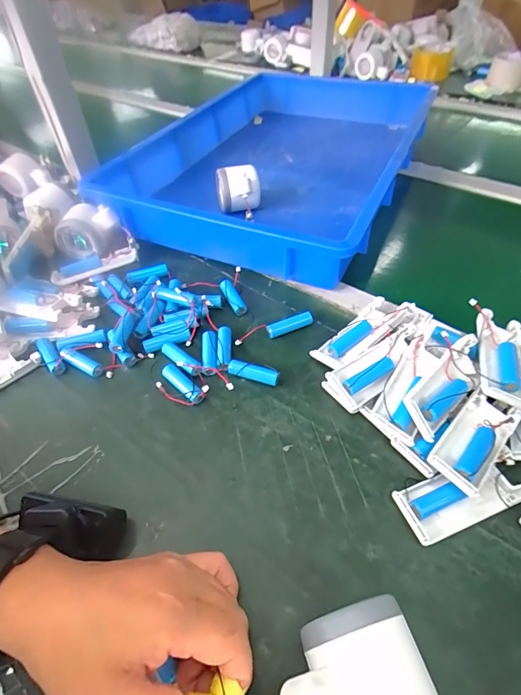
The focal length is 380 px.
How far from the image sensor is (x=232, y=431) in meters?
0.335

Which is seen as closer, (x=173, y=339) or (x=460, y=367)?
(x=460, y=367)

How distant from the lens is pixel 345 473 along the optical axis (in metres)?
0.309

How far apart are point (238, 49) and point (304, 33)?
0.248 m

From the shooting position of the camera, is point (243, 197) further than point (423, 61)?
No

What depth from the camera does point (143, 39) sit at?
123.4cm

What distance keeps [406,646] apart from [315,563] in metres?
0.079

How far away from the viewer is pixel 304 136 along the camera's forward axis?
0.714 metres

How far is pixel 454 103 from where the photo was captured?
2.727 ft

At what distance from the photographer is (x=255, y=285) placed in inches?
17.98

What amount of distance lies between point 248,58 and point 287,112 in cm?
49.0

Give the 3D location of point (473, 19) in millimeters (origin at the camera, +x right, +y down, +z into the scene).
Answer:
(518, -800, 929)

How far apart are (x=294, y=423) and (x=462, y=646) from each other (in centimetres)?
18.3

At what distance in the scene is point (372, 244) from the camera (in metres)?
0.790

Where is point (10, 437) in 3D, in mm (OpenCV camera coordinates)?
(-225, 81, 343)

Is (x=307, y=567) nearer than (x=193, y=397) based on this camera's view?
Yes

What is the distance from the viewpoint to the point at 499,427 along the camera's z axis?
1.026ft

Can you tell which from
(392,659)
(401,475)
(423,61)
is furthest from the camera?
(423,61)

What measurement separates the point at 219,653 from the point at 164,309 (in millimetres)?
311

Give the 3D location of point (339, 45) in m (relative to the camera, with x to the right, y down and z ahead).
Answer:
(0.199, -0.758, 0.956)

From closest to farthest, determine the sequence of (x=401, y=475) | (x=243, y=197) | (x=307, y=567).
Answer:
1. (x=307, y=567)
2. (x=401, y=475)
3. (x=243, y=197)

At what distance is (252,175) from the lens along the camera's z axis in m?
0.508

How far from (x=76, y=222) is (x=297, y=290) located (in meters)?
0.287
